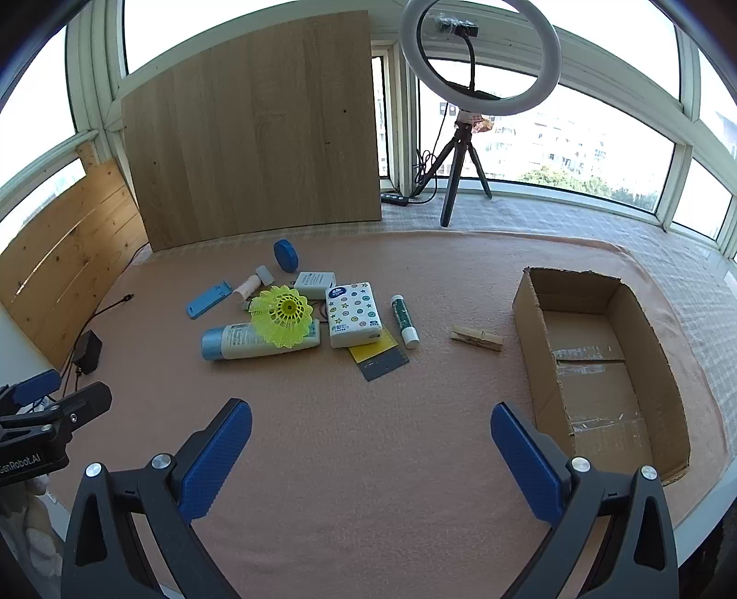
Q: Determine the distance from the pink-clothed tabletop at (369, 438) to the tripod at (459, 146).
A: approx. 18.9 inches
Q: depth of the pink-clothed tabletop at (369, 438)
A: approx. 9.5 inches
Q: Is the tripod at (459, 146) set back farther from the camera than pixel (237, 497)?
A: yes
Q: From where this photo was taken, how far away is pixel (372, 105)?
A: approx. 14.5 inches
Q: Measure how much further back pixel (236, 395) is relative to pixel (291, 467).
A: approx. 2.1 inches
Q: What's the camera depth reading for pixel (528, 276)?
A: approx. 10.7 inches
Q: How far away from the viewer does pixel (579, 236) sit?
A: approx. 17.8 inches
